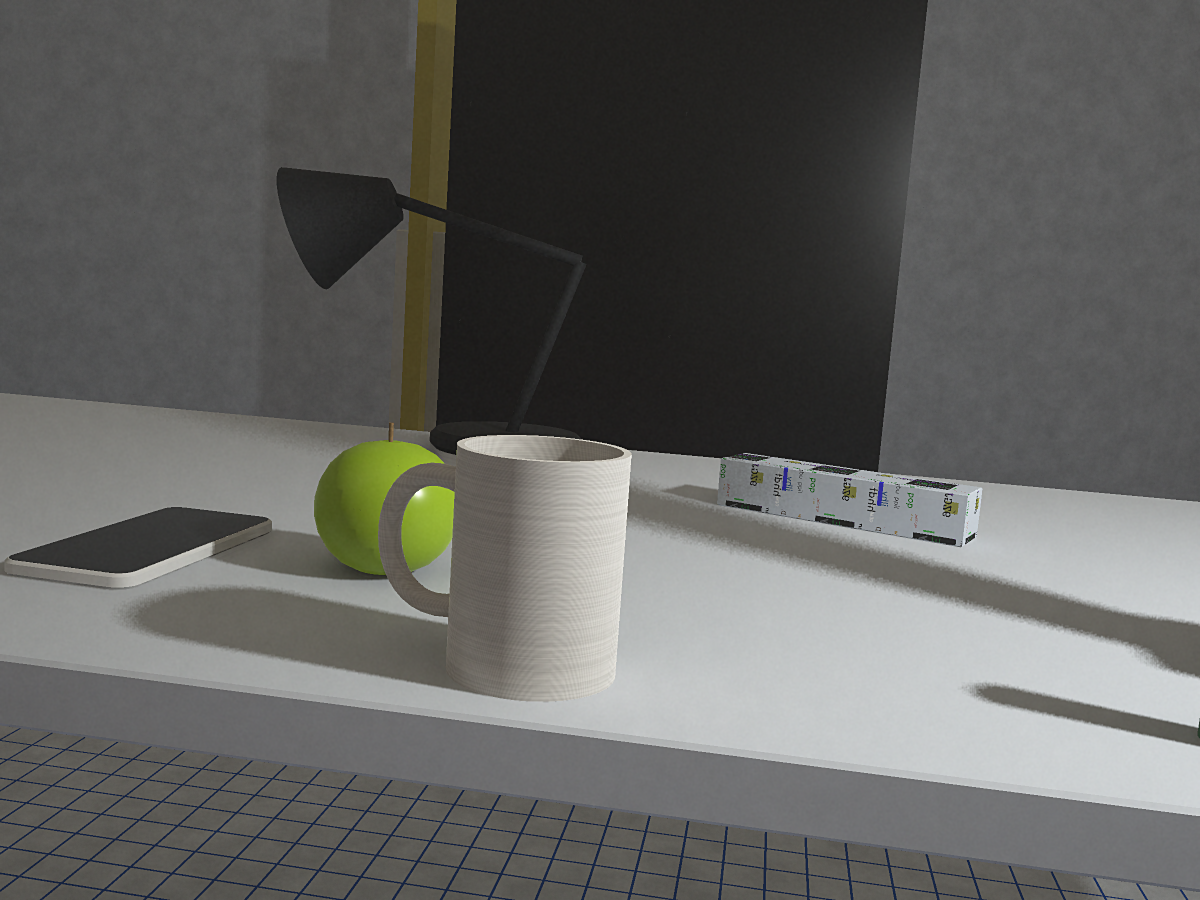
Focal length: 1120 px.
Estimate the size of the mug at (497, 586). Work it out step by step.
True span ≈ 11.3 cm
Endpoints: (489, 695), (509, 435)
Span in the image = sqrt((509 - 489)^2 + (695 - 435)^2) = 261 px
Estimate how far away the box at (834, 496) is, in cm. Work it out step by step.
True span ≈ 19.1 cm
Endpoints: (719, 479), (978, 518)
Span in the image = sqrt((978 - 719)^2 + (518 - 479)^2) = 262 px
Distance = focal length * true span / span in the image = 1120 * 19.1 / 262 = 81.6 cm
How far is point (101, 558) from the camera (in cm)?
56.5
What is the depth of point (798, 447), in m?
2.024
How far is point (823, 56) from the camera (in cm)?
192.9
